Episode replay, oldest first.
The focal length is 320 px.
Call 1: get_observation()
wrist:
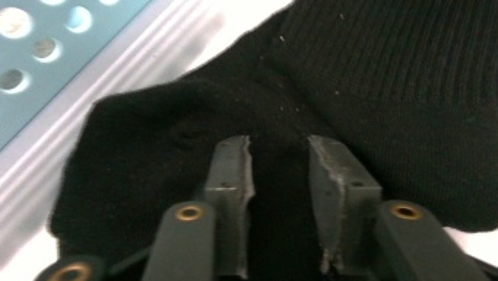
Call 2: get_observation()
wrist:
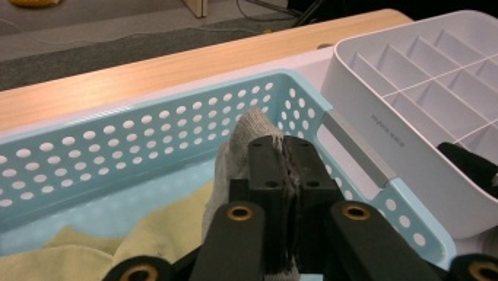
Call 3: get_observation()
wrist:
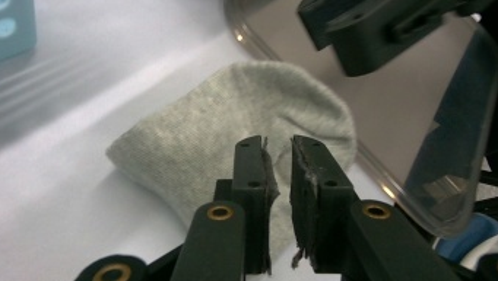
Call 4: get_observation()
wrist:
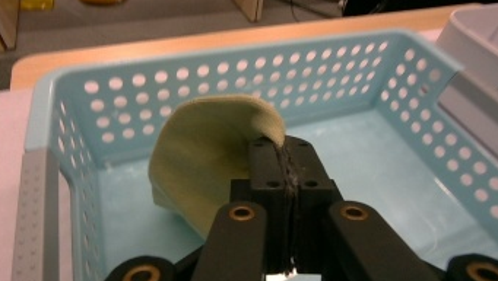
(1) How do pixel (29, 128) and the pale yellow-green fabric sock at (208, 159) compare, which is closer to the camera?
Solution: pale yellow-green fabric sock at (208, 159)
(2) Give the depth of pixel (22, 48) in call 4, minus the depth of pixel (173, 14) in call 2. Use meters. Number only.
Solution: -0.325
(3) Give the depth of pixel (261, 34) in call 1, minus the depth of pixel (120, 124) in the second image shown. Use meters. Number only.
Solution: -0.143
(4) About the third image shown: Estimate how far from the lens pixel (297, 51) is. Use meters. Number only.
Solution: 0.223
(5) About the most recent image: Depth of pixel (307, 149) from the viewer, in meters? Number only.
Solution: 0.105
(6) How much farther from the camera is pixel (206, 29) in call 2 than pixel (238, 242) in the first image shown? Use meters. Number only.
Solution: 1.592
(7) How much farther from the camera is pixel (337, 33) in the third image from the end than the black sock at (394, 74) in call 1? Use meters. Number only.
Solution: 0.467
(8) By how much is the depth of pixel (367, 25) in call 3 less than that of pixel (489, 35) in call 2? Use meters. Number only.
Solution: 0.348
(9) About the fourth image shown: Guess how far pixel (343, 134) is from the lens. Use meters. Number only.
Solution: 0.295
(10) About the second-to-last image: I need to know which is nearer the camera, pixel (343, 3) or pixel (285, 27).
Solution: pixel (343, 3)
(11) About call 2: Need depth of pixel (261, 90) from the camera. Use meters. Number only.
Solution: 0.308
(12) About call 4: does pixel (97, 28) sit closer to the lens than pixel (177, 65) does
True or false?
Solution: false
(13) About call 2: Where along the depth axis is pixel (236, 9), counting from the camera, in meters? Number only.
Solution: 1.828
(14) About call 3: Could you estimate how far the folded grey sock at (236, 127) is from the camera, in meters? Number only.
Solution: 0.143
